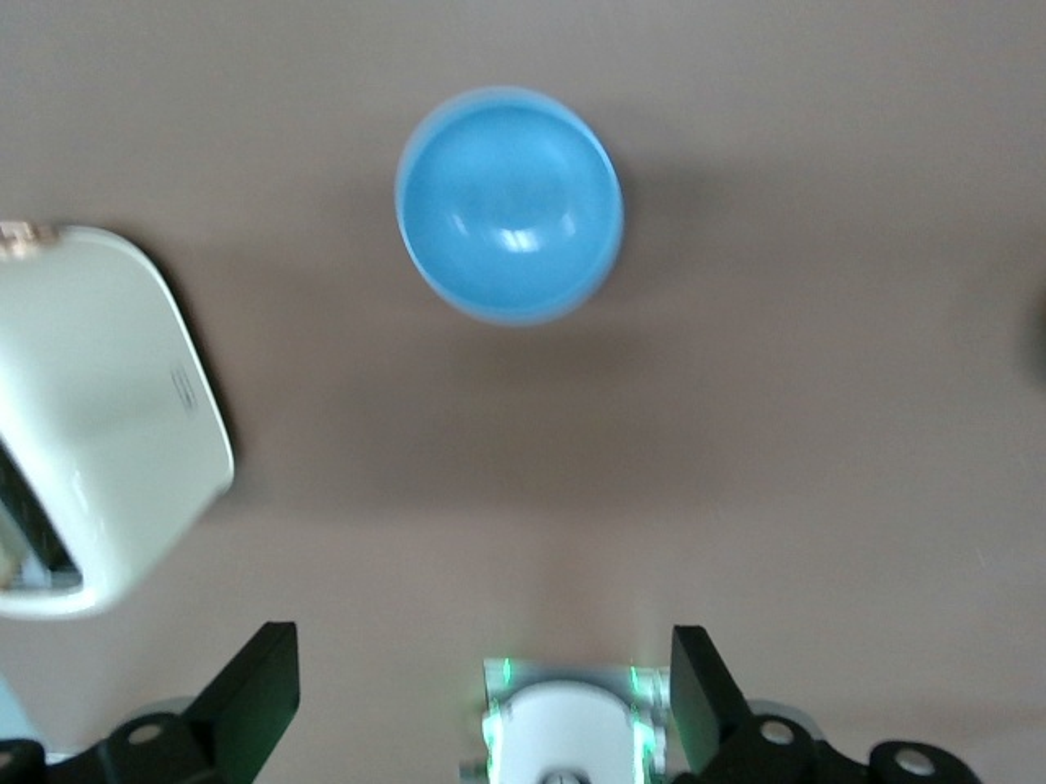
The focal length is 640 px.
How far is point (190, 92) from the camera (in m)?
0.409
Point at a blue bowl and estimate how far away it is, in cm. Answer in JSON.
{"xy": [509, 204], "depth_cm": 41.8}
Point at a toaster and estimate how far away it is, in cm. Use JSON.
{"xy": [100, 425], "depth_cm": 39.3}
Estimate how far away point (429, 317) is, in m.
0.473
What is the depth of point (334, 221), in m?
0.443
